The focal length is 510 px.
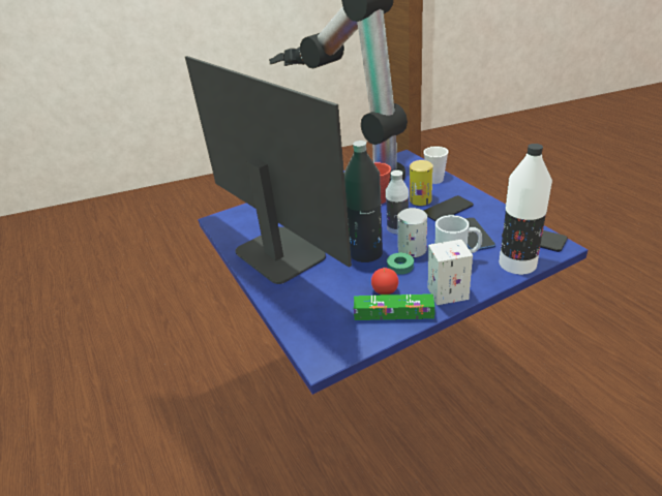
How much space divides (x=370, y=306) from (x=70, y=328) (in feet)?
6.597

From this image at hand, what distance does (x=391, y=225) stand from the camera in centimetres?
141.3

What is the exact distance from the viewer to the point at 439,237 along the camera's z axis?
1.237 metres

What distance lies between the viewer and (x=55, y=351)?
2434mm

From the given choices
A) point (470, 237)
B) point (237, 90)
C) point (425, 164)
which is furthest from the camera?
point (425, 164)

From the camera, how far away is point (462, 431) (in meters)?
1.897

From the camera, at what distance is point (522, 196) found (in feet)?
3.676

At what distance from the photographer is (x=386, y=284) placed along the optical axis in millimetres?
1177

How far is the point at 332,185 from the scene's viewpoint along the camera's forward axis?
1.035 meters

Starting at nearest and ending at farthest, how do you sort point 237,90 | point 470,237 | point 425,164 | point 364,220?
point 237,90 < point 364,220 < point 470,237 < point 425,164

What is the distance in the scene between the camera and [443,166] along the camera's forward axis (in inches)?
62.98

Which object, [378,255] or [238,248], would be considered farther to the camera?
[238,248]

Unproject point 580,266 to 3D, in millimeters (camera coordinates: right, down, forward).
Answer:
(1270, 92, 2611)

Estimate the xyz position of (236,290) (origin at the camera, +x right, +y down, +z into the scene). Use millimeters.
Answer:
(-496, 225, 2691)

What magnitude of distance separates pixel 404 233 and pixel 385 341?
31.2cm

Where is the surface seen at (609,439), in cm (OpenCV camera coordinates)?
(98.7, 67.9, 181.9)

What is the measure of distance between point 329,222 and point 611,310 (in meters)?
1.807

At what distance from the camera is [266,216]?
4.191 ft

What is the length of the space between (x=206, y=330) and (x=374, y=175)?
155.1 cm

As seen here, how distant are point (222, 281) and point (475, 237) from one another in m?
1.717

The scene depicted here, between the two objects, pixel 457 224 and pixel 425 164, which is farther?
pixel 425 164

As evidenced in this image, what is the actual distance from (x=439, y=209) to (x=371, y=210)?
331 mm
